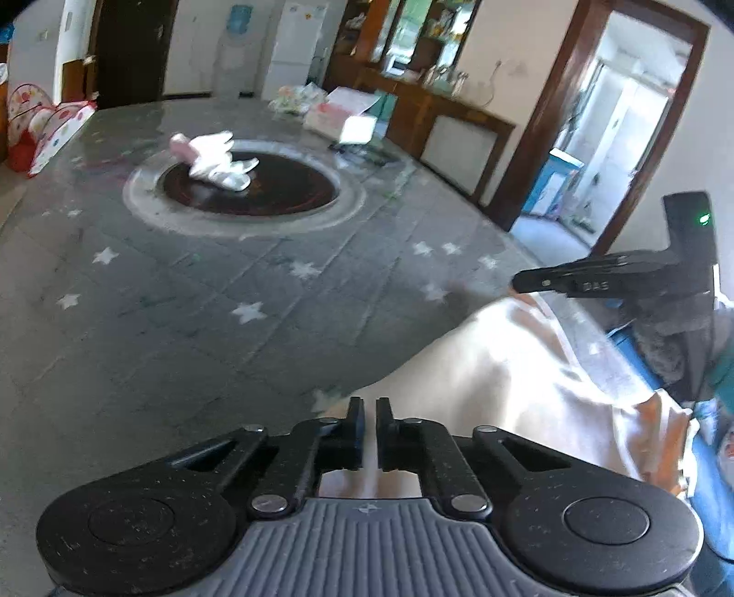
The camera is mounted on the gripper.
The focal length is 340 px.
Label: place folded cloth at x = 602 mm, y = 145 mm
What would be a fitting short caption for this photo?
Two grippers at a cloth-covered table

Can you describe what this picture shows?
A black gripper is held over a cloth on a grey, star-patterned surface in a home, with another gripper device at the right and a doorway and wooden furniture behind.

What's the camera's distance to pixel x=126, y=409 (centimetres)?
about 15.2 cm

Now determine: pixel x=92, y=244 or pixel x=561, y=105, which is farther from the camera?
pixel x=561, y=105

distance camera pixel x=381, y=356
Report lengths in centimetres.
about 23.8 cm

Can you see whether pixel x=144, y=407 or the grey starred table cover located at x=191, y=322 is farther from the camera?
the grey starred table cover located at x=191, y=322

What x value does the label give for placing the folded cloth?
602 mm

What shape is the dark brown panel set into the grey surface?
The dark brown panel is round.

